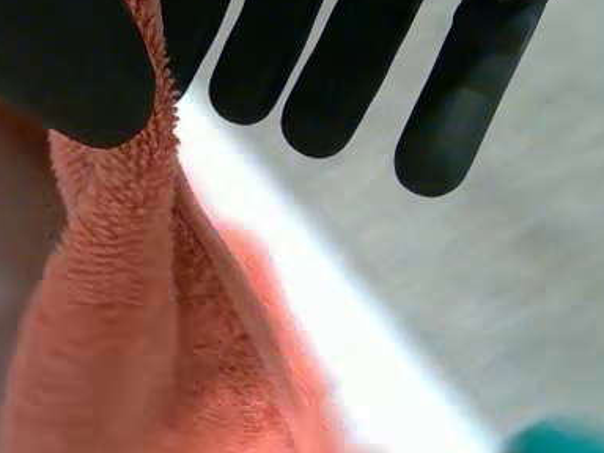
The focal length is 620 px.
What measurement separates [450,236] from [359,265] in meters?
0.092

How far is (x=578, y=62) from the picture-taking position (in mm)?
554

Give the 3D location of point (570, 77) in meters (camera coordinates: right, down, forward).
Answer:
(0.234, -0.131, 0.557)

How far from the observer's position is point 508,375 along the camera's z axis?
1.991ft

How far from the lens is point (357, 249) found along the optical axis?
2.061 ft

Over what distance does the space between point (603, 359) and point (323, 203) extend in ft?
0.932

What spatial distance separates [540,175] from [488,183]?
44 mm

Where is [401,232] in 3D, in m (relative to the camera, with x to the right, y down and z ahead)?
(0.095, 0.004, 0.614)

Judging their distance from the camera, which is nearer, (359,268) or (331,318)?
(331,318)

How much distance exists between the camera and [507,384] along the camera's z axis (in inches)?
23.95

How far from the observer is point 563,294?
1.917ft

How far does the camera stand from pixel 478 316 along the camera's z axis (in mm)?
607

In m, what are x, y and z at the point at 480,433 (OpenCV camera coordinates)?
(0.167, 0.194, 0.621)

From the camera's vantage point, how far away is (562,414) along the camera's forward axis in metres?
0.599

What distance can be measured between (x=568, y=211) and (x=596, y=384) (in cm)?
15.5

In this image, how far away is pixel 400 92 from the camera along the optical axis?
23.49 inches

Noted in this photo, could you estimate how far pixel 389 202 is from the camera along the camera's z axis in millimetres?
614

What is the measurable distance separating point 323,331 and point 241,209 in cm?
12.3

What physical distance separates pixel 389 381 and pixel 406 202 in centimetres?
17.3
